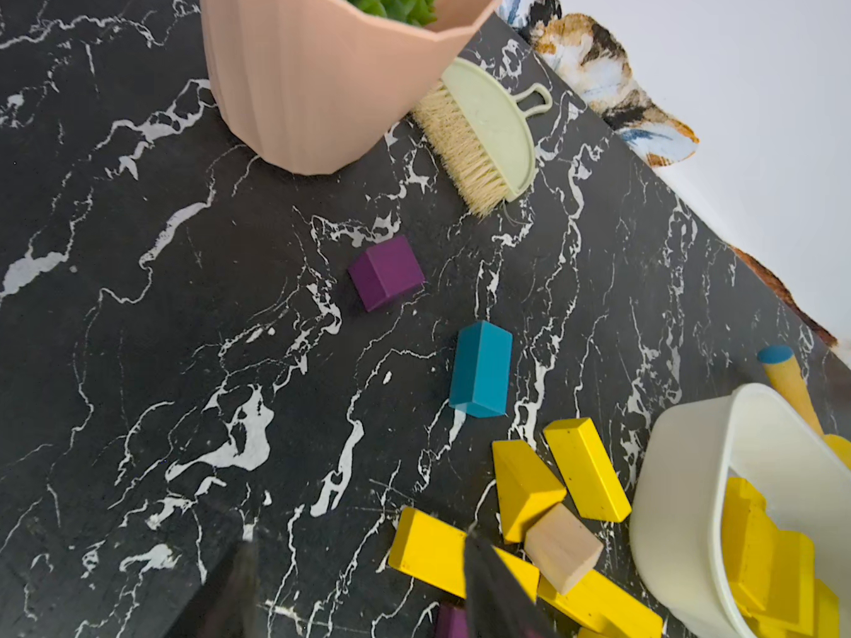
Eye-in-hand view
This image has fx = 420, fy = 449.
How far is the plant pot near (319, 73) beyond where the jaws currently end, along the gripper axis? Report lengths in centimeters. 13.9 centimeters more.
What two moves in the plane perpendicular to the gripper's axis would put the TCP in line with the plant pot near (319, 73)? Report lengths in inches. Shift 0.7 inches left and 3.7 inches up.
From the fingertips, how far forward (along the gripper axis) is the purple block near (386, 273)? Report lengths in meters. Something like 0.163 meters.
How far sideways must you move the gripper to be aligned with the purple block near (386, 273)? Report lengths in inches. About 0.5 inches right.
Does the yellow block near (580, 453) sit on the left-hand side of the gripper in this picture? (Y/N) N
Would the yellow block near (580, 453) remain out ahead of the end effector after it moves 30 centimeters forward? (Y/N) N
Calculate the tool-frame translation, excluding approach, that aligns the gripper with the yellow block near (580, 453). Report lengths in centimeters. Go 14.0 centimeters right and 10.6 centimeters down.
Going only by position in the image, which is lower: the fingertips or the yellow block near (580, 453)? In the image, the fingertips appear lower than the yellow block near (580, 453).
